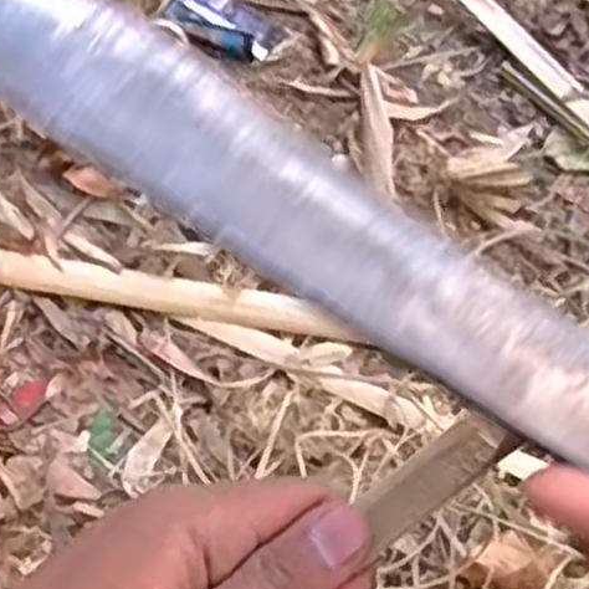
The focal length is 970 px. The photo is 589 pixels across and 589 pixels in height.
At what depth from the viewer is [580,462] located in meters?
0.216

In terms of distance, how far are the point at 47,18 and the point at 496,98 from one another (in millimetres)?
762

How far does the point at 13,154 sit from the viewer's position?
80.0cm

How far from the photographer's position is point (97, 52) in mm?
195

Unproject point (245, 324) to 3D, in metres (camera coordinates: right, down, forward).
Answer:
(-0.039, 0.025, 0.763)

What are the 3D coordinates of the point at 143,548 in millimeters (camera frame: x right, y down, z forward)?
(-36, 60, 224)

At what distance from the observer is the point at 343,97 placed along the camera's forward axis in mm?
866

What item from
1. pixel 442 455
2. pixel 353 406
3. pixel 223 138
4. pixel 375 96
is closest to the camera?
pixel 223 138

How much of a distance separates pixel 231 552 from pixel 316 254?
0.270 feet

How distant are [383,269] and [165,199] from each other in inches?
1.99

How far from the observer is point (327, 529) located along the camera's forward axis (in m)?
0.245

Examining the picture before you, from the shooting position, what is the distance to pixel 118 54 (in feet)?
0.645

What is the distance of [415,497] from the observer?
24.9 centimetres

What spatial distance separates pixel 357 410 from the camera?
2.412 feet

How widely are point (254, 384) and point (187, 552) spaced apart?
0.515 meters

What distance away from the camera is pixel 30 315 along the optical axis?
74.8 cm

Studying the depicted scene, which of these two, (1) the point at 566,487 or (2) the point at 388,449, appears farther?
(2) the point at 388,449

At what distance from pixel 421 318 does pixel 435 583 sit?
1.679 feet

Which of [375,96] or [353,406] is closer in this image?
[353,406]

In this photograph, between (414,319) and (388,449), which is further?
(388,449)

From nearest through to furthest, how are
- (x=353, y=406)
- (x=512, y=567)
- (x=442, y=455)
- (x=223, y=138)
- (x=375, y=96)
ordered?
(x=223, y=138)
(x=442, y=455)
(x=512, y=567)
(x=353, y=406)
(x=375, y=96)

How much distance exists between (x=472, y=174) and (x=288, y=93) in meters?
0.175

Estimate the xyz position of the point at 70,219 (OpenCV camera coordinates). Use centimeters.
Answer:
(-18.1, -6.0, 78.2)
